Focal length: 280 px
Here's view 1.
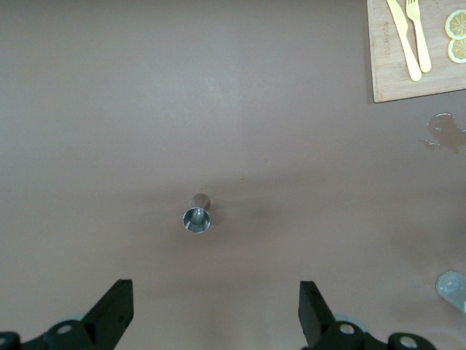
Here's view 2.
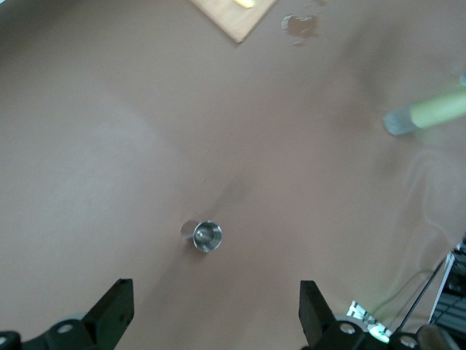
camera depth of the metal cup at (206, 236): 46 centimeters
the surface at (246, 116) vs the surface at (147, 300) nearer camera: The surface at (147, 300)
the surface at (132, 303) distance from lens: 15 centimeters
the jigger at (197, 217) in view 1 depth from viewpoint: 52 centimeters
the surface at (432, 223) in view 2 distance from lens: 82 centimeters
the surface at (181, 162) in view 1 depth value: 59 centimeters
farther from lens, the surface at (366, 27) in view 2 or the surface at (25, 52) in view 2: The surface at (366, 27) in view 2
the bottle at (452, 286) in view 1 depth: 68 centimeters
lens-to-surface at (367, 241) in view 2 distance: 72 centimeters
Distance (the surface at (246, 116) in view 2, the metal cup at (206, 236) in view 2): 29 centimeters
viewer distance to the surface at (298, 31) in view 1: 56 centimeters
